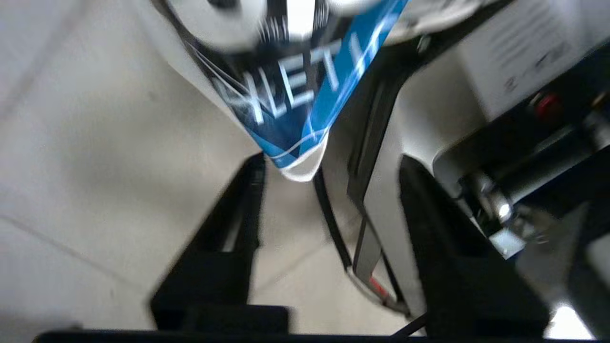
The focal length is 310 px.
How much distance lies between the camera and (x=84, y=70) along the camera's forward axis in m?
0.483

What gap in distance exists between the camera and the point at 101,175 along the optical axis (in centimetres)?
56.9

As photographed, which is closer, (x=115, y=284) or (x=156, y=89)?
(x=156, y=89)

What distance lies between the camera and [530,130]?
1.105 feet

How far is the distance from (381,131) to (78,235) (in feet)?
2.111

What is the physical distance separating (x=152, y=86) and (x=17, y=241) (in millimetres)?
441

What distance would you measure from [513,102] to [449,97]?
0.075 meters

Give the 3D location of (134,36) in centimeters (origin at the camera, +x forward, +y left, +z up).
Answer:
(46.6, 25.5, 20.9)

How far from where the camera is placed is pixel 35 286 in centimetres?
67.6

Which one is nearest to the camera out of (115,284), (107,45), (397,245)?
(397,245)

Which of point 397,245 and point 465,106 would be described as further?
point 397,245

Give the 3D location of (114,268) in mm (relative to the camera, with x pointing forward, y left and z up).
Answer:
(679, 415, -208)

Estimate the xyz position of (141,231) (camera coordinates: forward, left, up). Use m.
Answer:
(0.640, 0.334, -0.119)

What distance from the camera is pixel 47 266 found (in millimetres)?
654

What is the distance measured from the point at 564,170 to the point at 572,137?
4.2 cm

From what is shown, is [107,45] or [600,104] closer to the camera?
[600,104]

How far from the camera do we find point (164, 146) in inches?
21.88

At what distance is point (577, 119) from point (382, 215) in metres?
0.239

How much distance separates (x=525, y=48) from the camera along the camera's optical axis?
28.0 centimetres

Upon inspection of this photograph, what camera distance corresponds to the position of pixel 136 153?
1.826 feet

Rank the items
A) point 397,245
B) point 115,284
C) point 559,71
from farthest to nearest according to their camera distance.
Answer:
point 115,284, point 397,245, point 559,71

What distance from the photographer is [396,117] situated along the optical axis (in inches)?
11.83

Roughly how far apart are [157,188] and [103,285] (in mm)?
301
